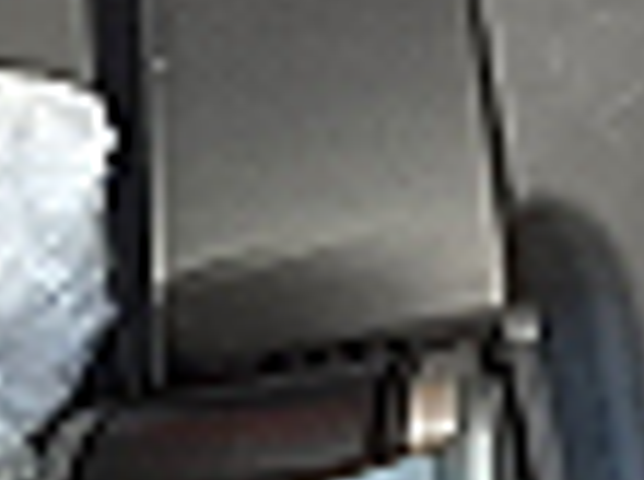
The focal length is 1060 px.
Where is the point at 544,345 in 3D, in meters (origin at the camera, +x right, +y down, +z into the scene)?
(0.083, 0.040, 0.390)

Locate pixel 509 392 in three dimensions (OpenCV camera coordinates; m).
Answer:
(0.067, 0.055, 0.375)

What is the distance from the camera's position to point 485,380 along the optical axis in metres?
0.36

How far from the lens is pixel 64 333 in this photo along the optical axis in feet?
1.48

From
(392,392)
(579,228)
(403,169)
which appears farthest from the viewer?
(403,169)

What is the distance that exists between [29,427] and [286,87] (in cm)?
20.7

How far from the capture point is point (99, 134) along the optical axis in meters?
0.48

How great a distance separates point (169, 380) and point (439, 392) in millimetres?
199

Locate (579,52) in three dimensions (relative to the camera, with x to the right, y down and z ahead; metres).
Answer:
(0.100, -0.072, 0.414)

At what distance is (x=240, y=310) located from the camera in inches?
19.83

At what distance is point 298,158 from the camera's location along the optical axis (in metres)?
0.51

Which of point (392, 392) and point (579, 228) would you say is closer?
point (392, 392)

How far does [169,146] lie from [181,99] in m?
0.03

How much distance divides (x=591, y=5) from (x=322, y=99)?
0.470 ft

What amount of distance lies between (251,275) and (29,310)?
0.12 metres

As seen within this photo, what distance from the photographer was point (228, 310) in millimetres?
507

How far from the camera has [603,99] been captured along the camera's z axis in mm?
405

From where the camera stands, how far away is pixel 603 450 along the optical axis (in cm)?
37.6

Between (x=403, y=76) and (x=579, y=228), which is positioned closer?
(x=579, y=228)

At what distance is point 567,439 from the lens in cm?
37.9

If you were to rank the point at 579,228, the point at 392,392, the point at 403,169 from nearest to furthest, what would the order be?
the point at 392,392, the point at 579,228, the point at 403,169

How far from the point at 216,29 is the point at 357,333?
0.18 meters
